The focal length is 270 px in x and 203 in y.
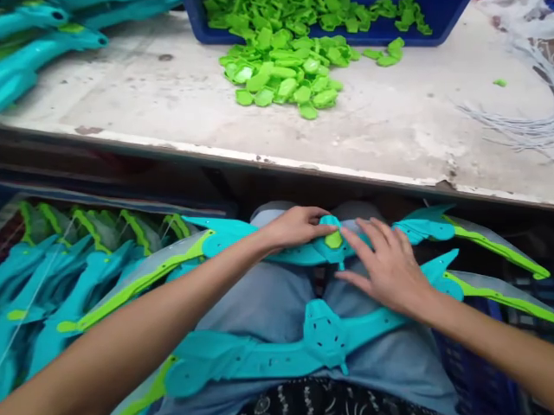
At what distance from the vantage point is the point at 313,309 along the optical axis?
1.261ft

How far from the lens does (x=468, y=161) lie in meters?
0.356

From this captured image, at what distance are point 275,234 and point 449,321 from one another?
221 millimetres

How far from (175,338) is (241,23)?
1.867 feet

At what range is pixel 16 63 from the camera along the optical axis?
0.375 m

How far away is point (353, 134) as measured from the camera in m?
0.373

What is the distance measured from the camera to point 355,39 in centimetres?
43.2

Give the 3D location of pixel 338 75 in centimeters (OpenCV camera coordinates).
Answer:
(10.3, -29.8, 41.7)

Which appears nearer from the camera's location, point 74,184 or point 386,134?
point 386,134

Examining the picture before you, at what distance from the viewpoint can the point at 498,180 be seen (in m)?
0.345

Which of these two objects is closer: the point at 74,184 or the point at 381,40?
the point at 381,40

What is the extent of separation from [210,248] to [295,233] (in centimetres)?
13.0

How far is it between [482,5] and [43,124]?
924 millimetres

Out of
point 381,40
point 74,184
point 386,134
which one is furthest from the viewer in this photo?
point 74,184

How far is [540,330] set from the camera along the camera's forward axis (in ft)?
1.614

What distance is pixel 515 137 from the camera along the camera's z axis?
36.6 centimetres

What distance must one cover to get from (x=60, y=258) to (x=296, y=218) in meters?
0.715

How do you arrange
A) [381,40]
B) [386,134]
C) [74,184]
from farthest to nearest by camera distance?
1. [74,184]
2. [381,40]
3. [386,134]

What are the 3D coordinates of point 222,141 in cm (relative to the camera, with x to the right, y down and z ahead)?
(-7.2, -12.0, 37.4)

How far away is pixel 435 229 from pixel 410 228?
4.0 centimetres

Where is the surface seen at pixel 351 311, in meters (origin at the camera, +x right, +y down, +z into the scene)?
(0.106, 0.185, 0.405)

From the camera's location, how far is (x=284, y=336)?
0.406m
